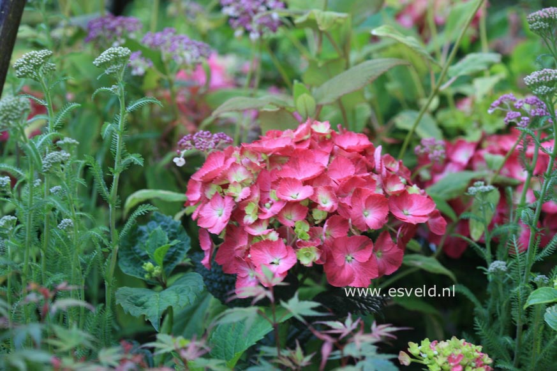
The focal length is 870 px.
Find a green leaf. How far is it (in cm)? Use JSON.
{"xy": [354, 79], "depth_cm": 76.0}
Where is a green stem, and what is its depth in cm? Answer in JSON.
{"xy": [115, 196], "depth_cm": 62.7}
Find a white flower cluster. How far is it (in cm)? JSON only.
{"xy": [34, 65], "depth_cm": 61.6}
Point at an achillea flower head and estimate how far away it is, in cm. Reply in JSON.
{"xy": [177, 46], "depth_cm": 86.1}
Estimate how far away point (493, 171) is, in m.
0.84
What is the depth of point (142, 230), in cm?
72.9
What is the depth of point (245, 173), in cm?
66.6
